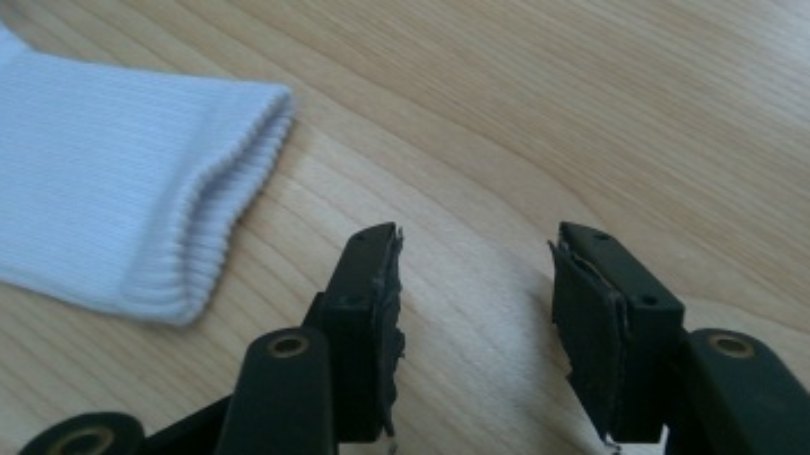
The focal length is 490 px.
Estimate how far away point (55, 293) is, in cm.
12.5
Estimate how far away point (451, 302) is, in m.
0.120
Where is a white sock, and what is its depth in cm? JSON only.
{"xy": [114, 159], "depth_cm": 13.7}
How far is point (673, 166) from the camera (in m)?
0.132
